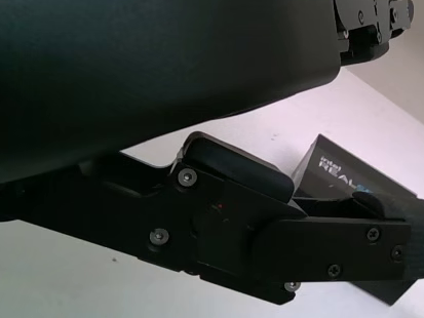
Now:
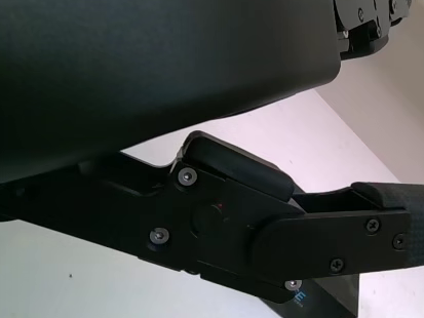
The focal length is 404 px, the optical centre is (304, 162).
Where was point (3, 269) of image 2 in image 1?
[41, 258]
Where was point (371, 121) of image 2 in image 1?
[401, 83]
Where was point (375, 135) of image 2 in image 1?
[408, 97]
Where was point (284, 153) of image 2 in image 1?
[318, 122]
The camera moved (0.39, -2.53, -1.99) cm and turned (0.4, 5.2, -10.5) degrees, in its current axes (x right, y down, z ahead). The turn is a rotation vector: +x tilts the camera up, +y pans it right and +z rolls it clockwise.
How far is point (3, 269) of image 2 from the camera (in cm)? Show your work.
Same point in image 1: (41, 258)
Lens distortion: small
Corrected for the turn = (41, 258) rotated by (-0.4, -5.2, 10.5) degrees = (-30, 211)
Shift in y = 211 - 269 = -58 px
Pixels from centre = 211 - 162 = 49 px
Depth = (focal length * move down - pixels from centre * move ahead) / shift = (404 * (-2.53) - 49 * (-1.99)) / (-58) = (-1022.12 - (-97.51)) / (-58) = -924.61 / (-58) = 15.9 cm
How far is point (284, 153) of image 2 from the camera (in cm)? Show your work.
Same point in image 1: (318, 122)
Lens distortion: small
Corrected for the turn = (318, 122) rotated by (-0.4, -5.2, 10.5) degrees = (288, 125)
Shift in y = 125 - 153 = -28 px
Pixels from centre = 125 - 162 = -37 px
Depth = (focal length * move down - pixels from centre * move ahead) / shift = (404 * (-2.53) - (-37) * (-1.99)) / (-28) = (-1022.12 - 73.63) / (-28) = -1095.75 / (-28) = 39.1 cm
